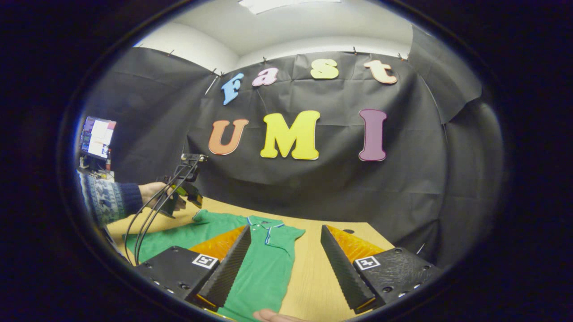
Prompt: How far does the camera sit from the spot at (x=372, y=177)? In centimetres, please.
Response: approximately 63.4 cm

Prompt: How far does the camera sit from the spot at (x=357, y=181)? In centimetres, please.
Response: approximately 66.7 cm

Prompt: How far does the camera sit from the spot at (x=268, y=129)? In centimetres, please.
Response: approximately 83.5 cm

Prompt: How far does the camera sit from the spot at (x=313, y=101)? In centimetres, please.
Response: approximately 76.2 cm

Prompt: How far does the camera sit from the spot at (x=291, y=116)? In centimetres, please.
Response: approximately 79.7 cm

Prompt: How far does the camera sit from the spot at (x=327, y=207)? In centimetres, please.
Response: approximately 71.5 cm

